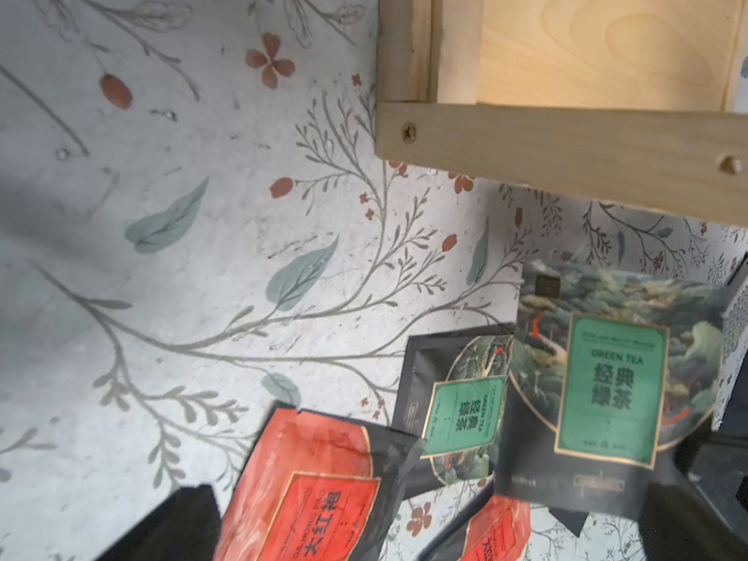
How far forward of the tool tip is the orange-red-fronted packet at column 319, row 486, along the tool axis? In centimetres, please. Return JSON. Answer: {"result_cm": 6.1}
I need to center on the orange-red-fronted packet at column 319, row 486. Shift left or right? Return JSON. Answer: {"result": "left"}
